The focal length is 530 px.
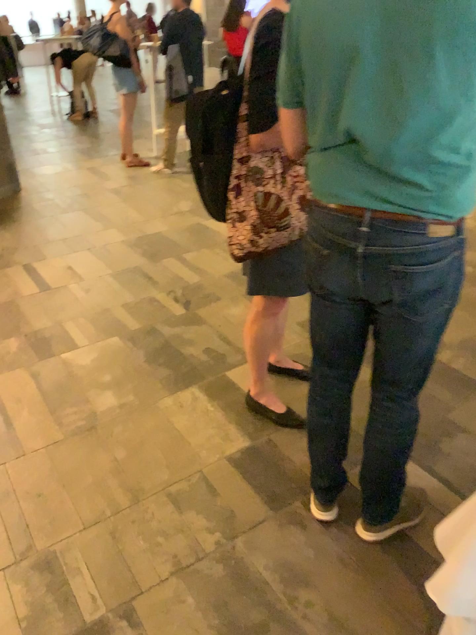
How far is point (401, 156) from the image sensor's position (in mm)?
1067

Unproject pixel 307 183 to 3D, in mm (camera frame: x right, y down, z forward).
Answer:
(167, -301, 1250)

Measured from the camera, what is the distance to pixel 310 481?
167cm

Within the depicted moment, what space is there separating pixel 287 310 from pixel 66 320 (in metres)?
1.26

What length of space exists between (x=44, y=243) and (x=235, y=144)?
2559 millimetres

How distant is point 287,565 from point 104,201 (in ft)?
11.9

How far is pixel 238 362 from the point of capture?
2.42m

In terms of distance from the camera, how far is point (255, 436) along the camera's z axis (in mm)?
2004

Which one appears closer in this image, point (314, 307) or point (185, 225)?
point (314, 307)

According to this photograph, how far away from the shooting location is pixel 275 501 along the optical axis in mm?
1737

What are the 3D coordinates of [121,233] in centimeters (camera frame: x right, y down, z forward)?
(-84, -56, 383)

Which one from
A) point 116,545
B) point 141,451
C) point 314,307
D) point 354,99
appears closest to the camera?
point 354,99

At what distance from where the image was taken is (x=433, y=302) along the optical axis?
1193mm

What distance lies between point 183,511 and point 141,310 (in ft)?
4.44

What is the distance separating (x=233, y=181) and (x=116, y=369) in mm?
1170

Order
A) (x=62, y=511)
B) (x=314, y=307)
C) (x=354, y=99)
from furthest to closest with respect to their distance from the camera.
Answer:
(x=62, y=511) → (x=314, y=307) → (x=354, y=99)

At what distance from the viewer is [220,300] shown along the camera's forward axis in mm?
2920

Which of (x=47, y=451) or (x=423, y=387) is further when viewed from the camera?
(x=423, y=387)

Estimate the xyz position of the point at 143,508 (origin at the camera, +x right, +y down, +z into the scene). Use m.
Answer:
(-0.30, 0.65, 1.73)

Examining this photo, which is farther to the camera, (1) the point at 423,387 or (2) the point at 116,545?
(1) the point at 423,387

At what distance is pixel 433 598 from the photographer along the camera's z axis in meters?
1.17

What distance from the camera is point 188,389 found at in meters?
2.26

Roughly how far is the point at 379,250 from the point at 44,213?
3.69 metres
